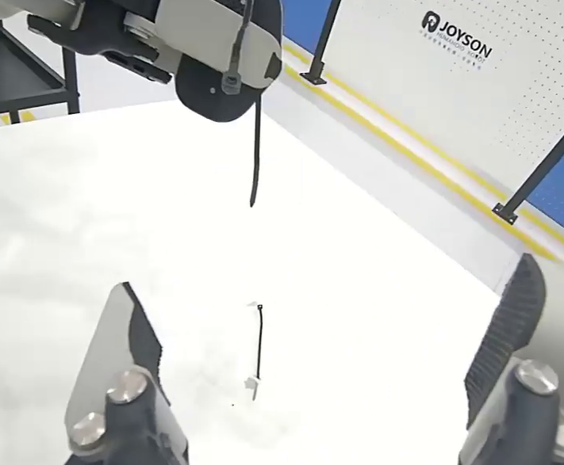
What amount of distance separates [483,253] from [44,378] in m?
1.68

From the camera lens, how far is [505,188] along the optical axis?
4.451ft

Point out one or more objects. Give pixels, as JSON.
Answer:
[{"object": "black zip tie", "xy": [255, 160]}, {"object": "small black tie", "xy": [259, 342]}]

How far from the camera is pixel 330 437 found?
0.31 meters

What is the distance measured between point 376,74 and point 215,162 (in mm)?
1222

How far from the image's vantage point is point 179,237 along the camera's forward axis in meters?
0.42

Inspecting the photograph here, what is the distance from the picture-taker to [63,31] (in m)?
0.14

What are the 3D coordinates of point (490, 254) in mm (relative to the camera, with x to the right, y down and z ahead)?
(907, 104, 1611)

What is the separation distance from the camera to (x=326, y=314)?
0.40 meters

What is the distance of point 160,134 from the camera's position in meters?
0.53

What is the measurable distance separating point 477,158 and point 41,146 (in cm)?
137.4

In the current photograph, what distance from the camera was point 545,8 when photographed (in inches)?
43.08

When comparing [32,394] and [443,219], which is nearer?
[32,394]

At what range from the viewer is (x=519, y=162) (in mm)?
1294

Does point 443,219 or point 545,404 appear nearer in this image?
point 545,404

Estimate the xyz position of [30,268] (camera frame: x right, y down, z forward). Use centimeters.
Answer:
(-20.5, 3.1, 34.8)

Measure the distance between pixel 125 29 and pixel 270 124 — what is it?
0.49m

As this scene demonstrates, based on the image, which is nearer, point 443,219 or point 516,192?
point 516,192
